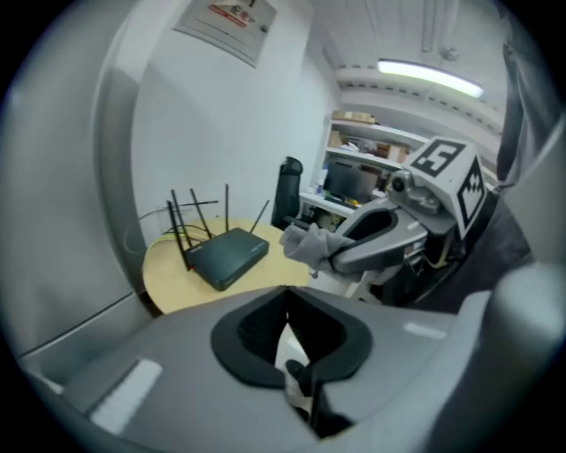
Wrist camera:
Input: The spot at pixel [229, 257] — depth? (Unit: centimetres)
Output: 37.3cm.
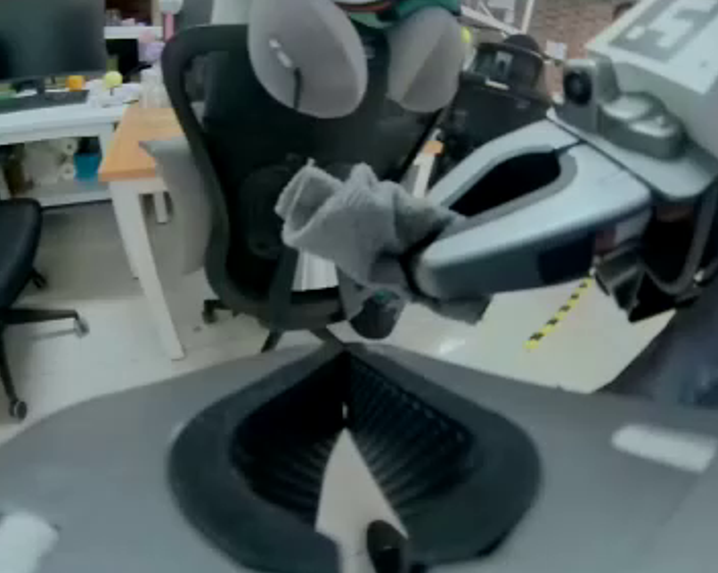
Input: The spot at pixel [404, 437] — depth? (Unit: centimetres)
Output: 8.9cm.
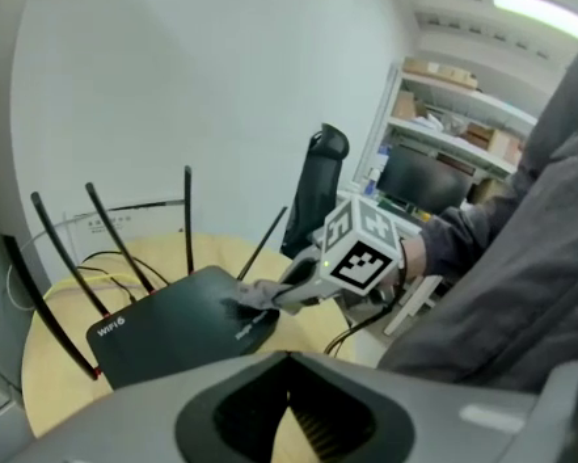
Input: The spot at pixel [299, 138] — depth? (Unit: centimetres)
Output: 74.4cm.
